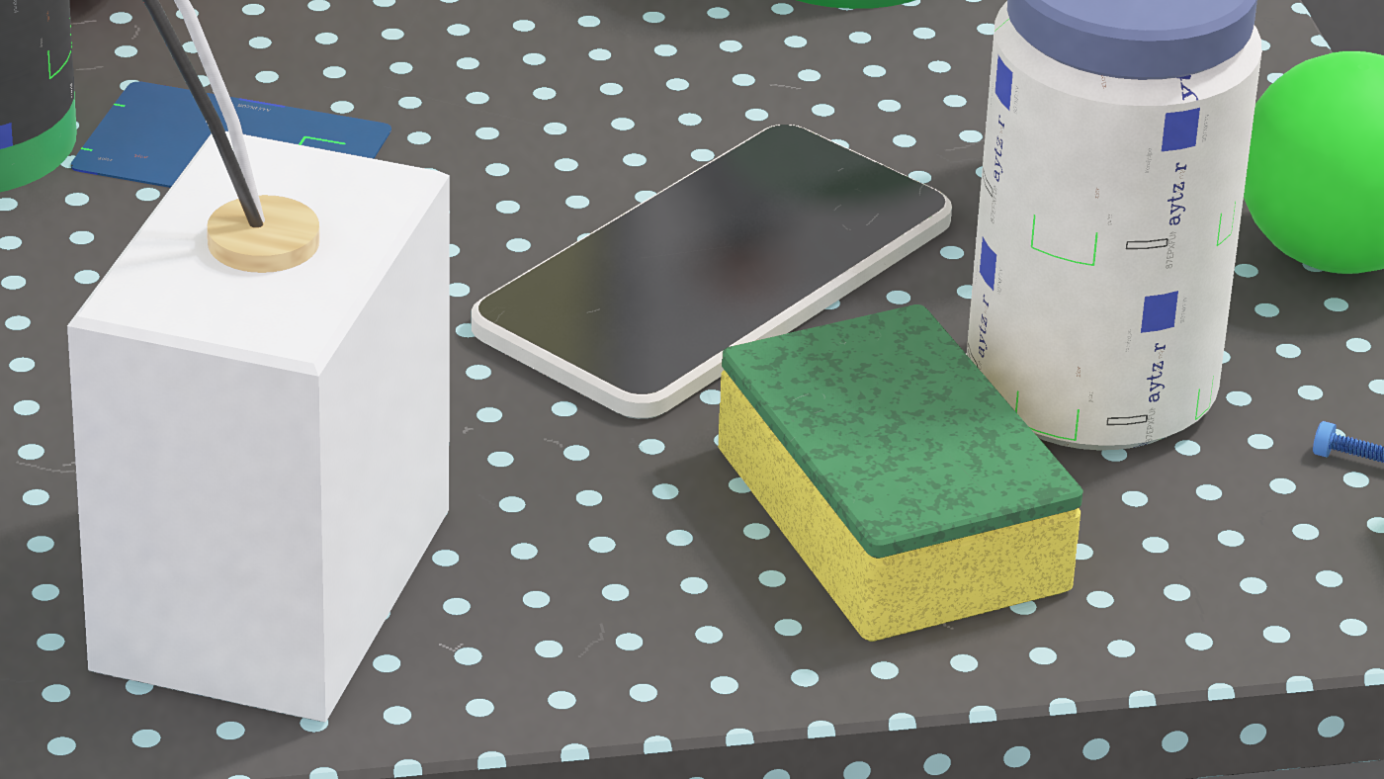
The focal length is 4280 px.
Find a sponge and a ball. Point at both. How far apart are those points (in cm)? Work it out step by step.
Sponge: at (898, 472), depth ≈ 112.4 cm
Ball: at (1322, 162), depth ≈ 123.1 cm
Offset across the image ≈ 15.4 cm
Depth offset = 123.1 - 112.4 = 10.7 cm
Straight-line distance = √(offset across the image² + depth offset²) = √(15.4² + 10.7²) = 18.8 cm
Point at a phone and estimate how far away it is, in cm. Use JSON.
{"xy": [710, 269], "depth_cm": 124.7}
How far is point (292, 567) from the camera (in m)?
1.057
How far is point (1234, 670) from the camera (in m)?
1.115
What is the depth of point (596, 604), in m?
1.129
